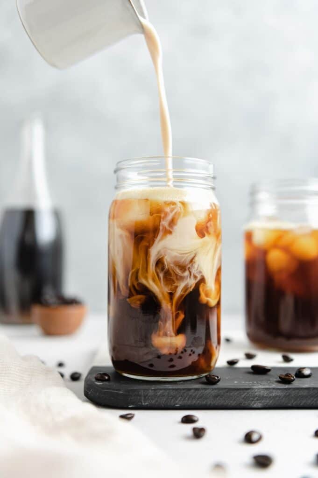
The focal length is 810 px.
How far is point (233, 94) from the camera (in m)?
1.02
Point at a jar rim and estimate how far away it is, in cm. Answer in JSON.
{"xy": [164, 174], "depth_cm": 57.5}
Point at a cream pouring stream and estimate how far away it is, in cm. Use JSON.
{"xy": [162, 94], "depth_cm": 58.9}
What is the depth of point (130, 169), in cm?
58.5
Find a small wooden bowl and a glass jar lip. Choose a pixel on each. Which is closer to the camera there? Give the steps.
Small wooden bowl: pixel (59, 318), depth ≈ 82.5 cm
Glass jar lip: pixel (157, 158), depth ≈ 57.3 cm
Compare the depths: 57.3 < 82.5
Closer: glass jar lip
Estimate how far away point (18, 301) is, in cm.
88.5
